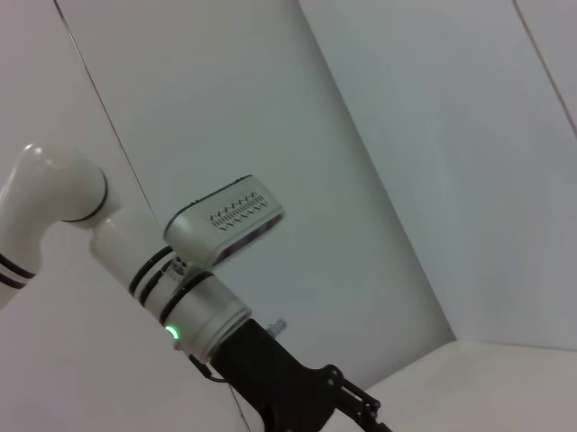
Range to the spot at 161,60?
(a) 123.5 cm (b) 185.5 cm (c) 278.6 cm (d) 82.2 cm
d
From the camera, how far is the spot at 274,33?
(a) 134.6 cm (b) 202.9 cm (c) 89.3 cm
c
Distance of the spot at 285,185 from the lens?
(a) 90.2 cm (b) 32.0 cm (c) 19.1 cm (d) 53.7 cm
a
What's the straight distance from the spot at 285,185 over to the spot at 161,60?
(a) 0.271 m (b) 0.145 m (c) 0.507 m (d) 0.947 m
a
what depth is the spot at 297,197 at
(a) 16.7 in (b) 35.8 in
b
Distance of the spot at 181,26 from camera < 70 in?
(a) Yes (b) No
a
